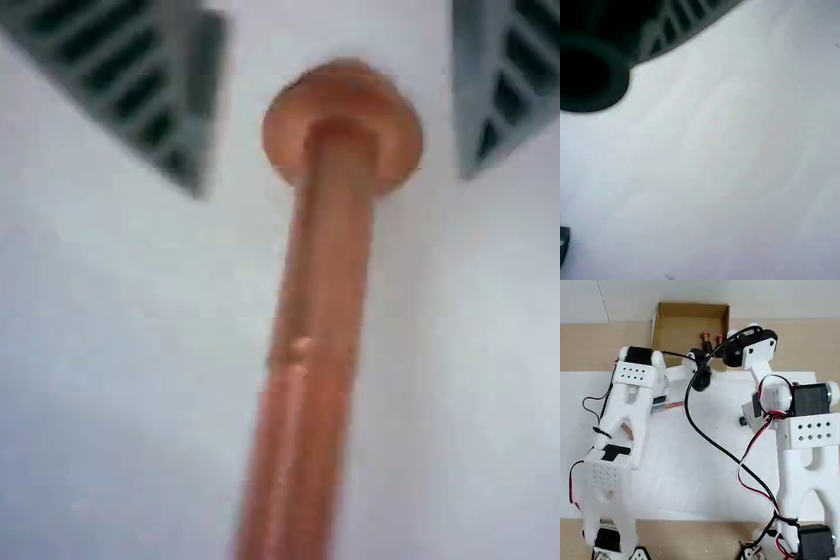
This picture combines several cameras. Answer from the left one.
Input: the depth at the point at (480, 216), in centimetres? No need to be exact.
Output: Approximately 14 centimetres.
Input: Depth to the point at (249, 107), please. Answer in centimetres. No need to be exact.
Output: Approximately 13 centimetres.
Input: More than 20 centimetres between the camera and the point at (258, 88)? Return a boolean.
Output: False
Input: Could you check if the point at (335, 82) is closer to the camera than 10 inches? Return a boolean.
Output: True
